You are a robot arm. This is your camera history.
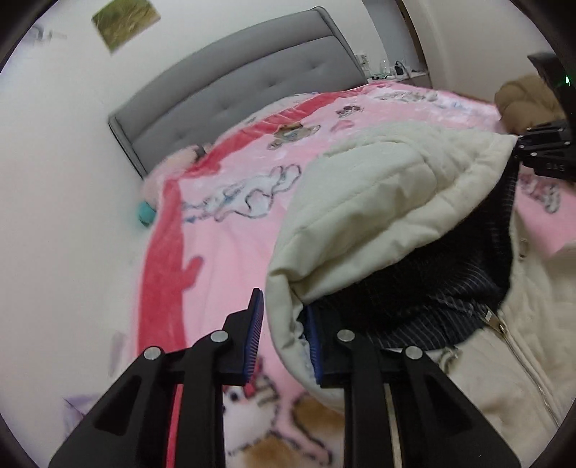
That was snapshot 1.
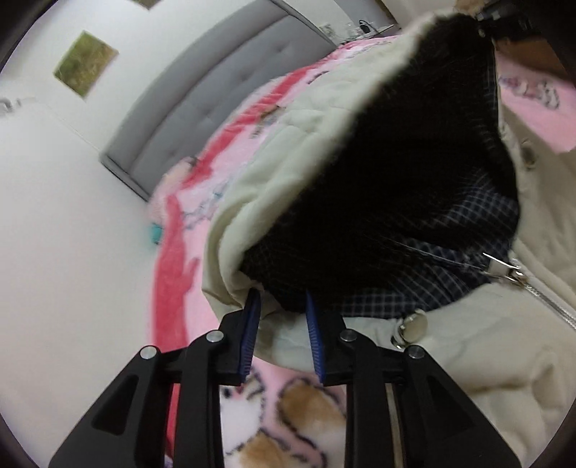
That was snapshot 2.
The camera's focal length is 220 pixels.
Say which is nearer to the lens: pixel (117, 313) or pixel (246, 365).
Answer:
pixel (246, 365)
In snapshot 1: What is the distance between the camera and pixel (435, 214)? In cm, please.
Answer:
8.4 centimetres
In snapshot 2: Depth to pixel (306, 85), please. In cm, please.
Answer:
58.9 centimetres
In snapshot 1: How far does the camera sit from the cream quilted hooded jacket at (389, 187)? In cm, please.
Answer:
8.6 centimetres
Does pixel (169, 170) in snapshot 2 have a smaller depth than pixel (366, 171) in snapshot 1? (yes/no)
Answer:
no
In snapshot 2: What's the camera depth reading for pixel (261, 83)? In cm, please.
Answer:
98.6 centimetres
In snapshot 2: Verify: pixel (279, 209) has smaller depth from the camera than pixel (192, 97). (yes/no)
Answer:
yes
